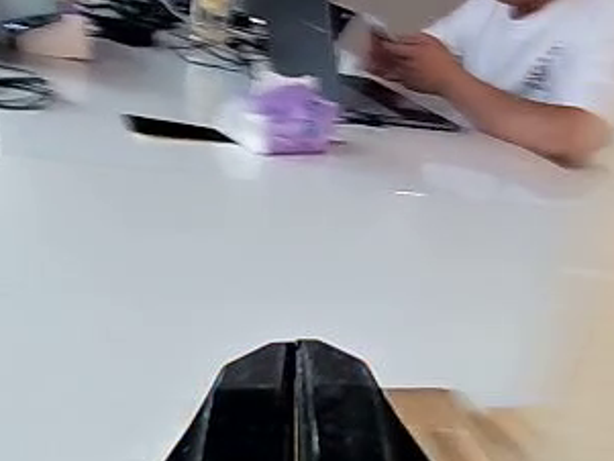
**Say the depth of point column 437, row 113. Give it in centimeters.**
roughly 114.6 centimetres

**Give me the depth of point column 364, row 431. Give it in centimeters.**
roughly 6.8 centimetres

**Quick one: depth of point column 329, row 154, in centimeters?**
roughly 80.3 centimetres

**Determine whether point column 423, row 198 is located at a distance greater than 42 centimetres from the camera. (Y/N)**
Y

**Distance from camera: which is greater, point column 268, row 170 or point column 360, row 376?**
point column 268, row 170

